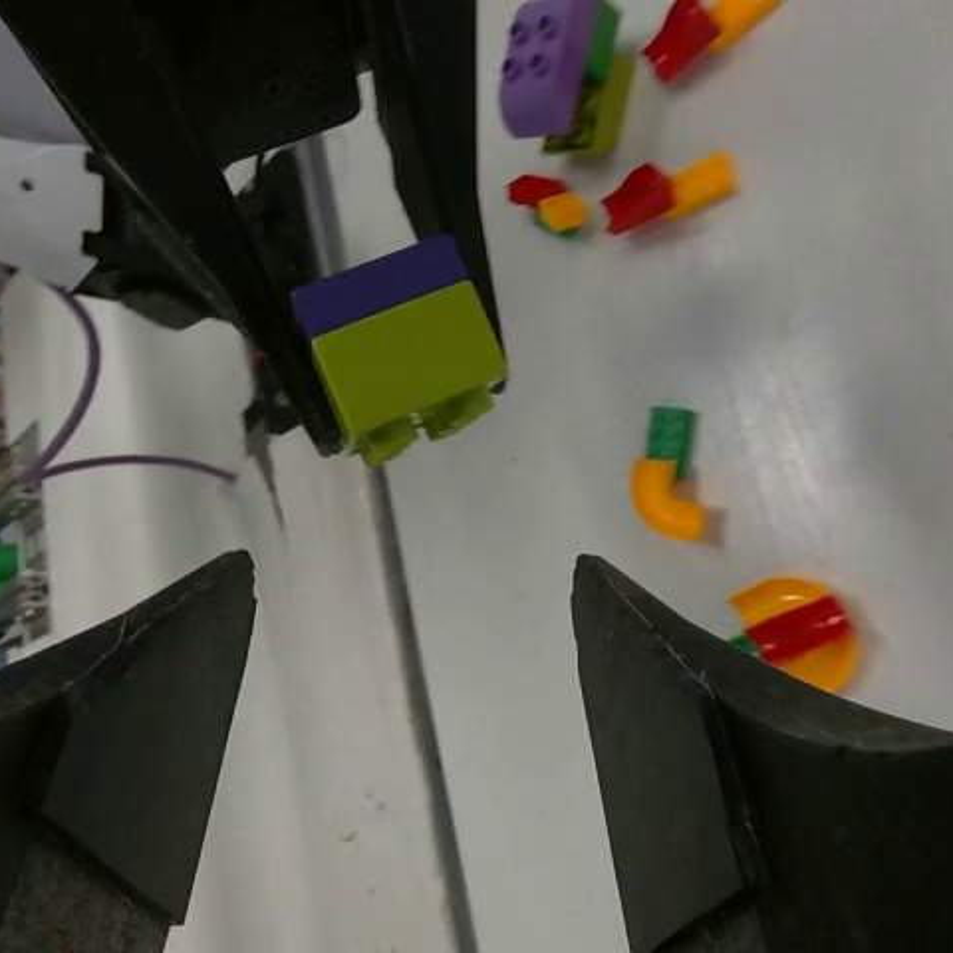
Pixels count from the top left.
Does the purple brick seen at (552,30) fail to be farther from the lens than the lime green brick seen at (429,348)?
a: yes
b: no
Answer:
b
With equal real widths, which would appear wider in the image: the lime green brick seen at (429,348) or the purple brick seen at (552,30)?
a: the purple brick
b: the lime green brick
Answer:
b
Would a small rightward shift of the gripper, as seen by the wrist camera, take it toward or away from the purple brick seen at (552,30)?
a: toward
b: away from
Answer:
a
If the picture were mirrored top-to-bottom, would the lime green brick seen at (429,348) then sit nearer the top edge than the purple brick seen at (552,30)?
a: yes
b: no
Answer:
a
